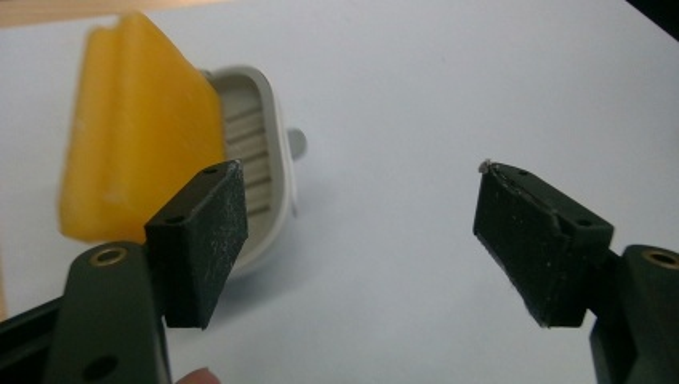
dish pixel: (261, 151)
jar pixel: not found
